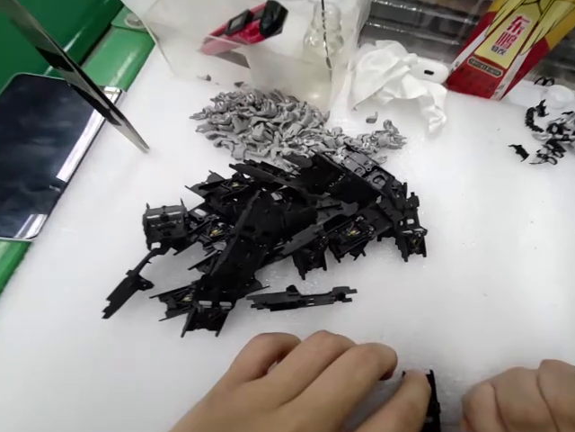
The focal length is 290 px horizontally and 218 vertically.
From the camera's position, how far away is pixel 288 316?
0.559 feet

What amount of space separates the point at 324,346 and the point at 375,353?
0.024 meters

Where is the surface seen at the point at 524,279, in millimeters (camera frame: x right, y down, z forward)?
(173, 61, 174)

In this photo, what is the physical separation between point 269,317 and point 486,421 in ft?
0.426

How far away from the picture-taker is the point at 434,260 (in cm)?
18.4

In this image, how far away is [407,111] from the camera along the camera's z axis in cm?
24.2

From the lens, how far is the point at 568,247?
0.183 meters

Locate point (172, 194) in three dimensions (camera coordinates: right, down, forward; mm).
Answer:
(-72, -18, 212)

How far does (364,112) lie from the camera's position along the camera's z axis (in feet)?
0.801

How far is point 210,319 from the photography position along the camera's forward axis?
164 mm

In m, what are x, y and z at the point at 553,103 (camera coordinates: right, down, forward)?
(0.289, -0.165, 0.276)

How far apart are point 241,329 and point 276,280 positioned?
0.135 ft

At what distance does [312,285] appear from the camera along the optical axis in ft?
0.595

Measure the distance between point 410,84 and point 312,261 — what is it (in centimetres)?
20.1

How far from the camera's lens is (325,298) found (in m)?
0.161

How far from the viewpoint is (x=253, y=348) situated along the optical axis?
0.467 ft

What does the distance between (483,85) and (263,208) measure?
0.261 metres
